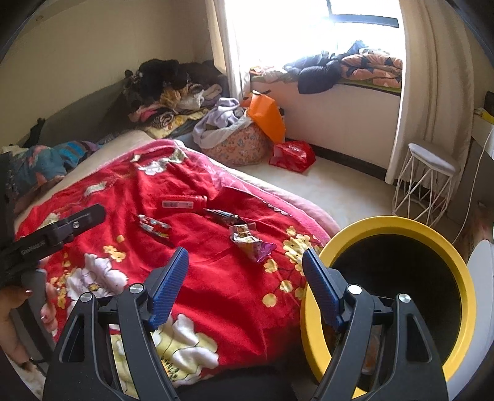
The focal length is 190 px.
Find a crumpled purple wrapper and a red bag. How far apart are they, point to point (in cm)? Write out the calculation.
Crumpled purple wrapper: at (252, 244), depth: about 22.7 cm
Red bag: at (292, 156), depth: about 140.2 cm
Gap in the image plane: about 53.6 cm
Depth gap = 140.2 - 22.7 = 117.5 cm
Straight-line distance = sqrt(gap in the image plane^2 + depth gap^2) = sqrt(53.6^2 + 117.5^2) = 129.1 cm
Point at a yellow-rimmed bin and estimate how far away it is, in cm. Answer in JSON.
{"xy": [398, 225], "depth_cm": 22.0}
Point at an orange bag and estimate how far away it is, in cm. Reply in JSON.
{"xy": [267, 116], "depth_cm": 137.3}
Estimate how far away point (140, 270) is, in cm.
23.3
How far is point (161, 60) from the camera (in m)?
1.346
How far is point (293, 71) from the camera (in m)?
1.260
